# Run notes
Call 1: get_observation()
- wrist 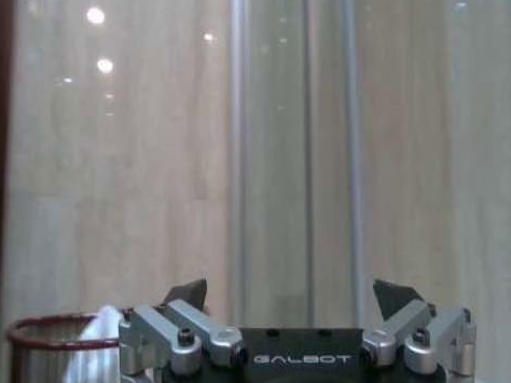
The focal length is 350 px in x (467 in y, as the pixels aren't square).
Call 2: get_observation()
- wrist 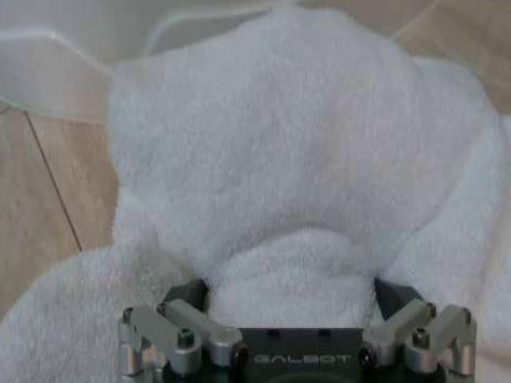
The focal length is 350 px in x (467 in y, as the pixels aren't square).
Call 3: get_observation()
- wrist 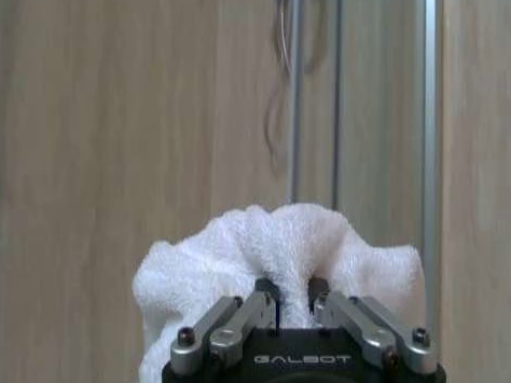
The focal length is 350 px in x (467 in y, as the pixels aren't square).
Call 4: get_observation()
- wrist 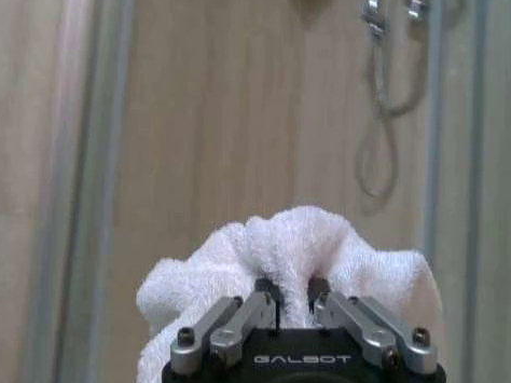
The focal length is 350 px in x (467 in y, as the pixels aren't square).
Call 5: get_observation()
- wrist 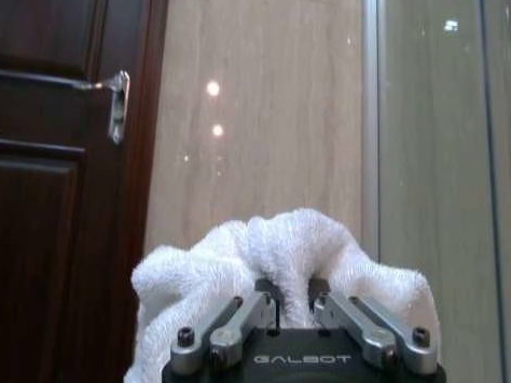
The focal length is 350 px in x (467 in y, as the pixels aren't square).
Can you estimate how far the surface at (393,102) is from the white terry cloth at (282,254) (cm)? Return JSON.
{"value_cm": 75.6}
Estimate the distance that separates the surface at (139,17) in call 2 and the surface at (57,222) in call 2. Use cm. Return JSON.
{"value_cm": 20.9}
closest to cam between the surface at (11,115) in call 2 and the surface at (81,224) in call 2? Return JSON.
{"value": "surface at (81,224) in call 2"}
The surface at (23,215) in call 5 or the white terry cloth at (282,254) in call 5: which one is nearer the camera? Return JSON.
{"value": "white terry cloth at (282,254) in call 5"}
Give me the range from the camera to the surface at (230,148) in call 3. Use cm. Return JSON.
{"value_cm": 135.2}
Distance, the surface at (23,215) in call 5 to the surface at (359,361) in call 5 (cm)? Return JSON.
{"value_cm": 93.1}
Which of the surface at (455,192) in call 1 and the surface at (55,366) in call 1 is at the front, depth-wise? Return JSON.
{"value": "surface at (55,366) in call 1"}
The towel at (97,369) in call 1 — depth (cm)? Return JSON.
{"value_cm": 61.9}
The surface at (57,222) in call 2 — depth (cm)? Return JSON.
{"value_cm": 42.8}
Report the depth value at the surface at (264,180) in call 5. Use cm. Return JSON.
{"value_cm": 84.1}
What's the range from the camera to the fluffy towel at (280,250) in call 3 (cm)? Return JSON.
{"value_cm": 19.8}
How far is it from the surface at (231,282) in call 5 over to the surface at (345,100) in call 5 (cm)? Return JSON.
{"value_cm": 77.2}
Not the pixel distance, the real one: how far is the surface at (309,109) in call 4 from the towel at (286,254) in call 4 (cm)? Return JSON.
{"value_cm": 122.1}
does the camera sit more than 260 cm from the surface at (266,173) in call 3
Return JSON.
{"value": false}
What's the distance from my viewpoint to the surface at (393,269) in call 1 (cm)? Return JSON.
{"value_cm": 109.3}
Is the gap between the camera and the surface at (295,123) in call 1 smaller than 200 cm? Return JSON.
{"value": true}
